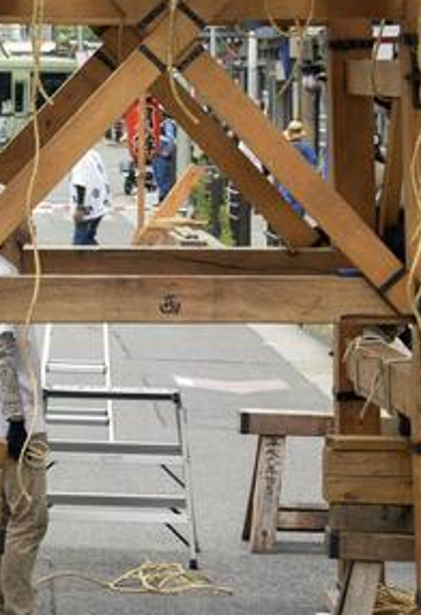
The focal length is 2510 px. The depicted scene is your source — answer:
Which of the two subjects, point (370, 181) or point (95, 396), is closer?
point (370, 181)

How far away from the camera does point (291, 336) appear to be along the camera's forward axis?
25681 millimetres

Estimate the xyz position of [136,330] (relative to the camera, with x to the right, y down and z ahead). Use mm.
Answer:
(-780, 236, 26538)

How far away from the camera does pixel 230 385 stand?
20.5 metres

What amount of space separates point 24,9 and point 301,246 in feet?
7.94

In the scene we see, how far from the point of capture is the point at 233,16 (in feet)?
29.9

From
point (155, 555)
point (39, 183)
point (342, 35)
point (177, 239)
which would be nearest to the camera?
point (39, 183)

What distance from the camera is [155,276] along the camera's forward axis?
9.02 metres

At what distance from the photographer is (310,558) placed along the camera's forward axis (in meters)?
12.6

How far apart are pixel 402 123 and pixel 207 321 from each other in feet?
3.42

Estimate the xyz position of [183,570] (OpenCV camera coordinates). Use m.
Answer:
(-0.13, 1.23, 11.88)

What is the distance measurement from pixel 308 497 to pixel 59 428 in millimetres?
3476

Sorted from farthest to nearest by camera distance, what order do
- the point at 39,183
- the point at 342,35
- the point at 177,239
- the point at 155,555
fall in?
1. the point at 177,239
2. the point at 155,555
3. the point at 342,35
4. the point at 39,183

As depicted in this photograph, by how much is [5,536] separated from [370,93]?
2226mm

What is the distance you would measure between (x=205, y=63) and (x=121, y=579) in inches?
141

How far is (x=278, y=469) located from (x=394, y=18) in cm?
364

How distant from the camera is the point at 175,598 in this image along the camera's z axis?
37.3 feet

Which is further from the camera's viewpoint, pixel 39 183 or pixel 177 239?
pixel 177 239

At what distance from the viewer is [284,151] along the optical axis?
8936mm

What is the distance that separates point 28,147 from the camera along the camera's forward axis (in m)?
10.1

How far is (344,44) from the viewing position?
10.5 m

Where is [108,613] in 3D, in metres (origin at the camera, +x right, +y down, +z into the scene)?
(-0.44, 1.32, 11.00)
